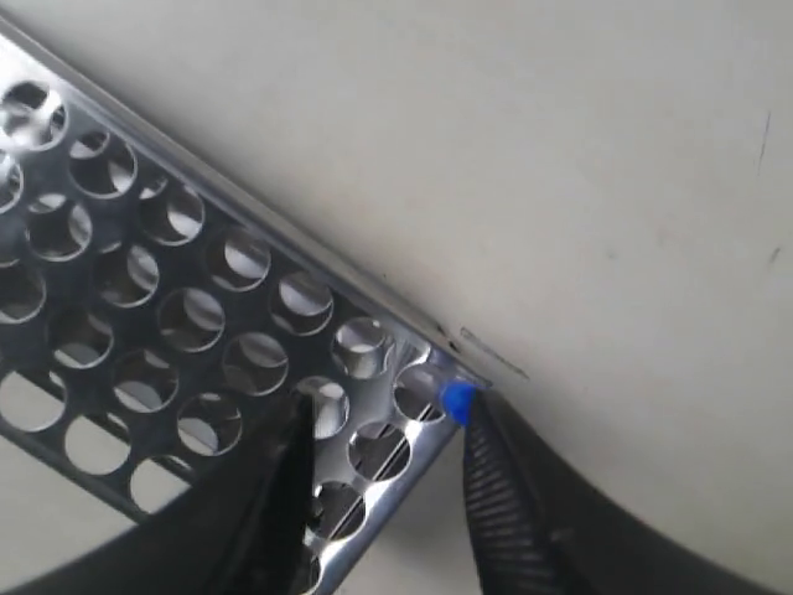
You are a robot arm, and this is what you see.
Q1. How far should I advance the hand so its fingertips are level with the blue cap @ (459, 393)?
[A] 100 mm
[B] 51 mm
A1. [B]

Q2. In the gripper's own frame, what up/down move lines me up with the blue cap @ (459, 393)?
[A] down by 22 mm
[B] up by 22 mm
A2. [A]

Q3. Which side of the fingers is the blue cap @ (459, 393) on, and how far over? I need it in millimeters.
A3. right by 20 mm

